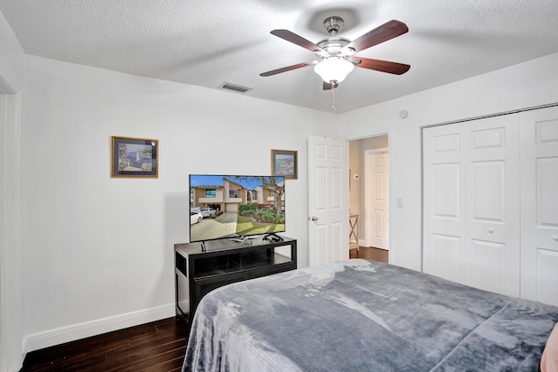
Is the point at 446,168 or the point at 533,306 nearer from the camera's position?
the point at 533,306

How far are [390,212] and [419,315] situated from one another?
246cm

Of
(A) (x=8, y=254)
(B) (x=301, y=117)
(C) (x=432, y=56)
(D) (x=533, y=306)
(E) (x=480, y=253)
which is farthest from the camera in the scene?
(B) (x=301, y=117)

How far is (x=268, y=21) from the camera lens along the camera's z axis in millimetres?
1949

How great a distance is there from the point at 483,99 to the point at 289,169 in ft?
7.38

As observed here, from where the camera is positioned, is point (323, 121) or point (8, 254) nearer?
point (8, 254)

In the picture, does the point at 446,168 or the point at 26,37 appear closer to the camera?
the point at 26,37

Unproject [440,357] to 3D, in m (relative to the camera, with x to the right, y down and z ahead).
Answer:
(0.59, 0.63, 1.09)

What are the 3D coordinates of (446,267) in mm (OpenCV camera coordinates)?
(1831, 894, 3227)

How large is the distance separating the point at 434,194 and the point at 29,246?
3978 mm

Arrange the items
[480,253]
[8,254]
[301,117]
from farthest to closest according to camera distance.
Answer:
[301,117] > [480,253] > [8,254]

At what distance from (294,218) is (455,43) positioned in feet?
8.47

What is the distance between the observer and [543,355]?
102cm

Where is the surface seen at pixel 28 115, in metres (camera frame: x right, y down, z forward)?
(-2.09, -0.59, 2.43)

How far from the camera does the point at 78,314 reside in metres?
2.63

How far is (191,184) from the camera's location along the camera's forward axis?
2795mm

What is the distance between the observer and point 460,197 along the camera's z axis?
3137 millimetres

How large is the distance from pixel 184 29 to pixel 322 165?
252 centimetres

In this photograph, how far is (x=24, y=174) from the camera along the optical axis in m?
2.41

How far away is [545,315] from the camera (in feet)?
4.63

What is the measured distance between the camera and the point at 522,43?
2289 millimetres

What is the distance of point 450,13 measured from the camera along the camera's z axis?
189 centimetres

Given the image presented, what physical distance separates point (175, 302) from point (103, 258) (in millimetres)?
851
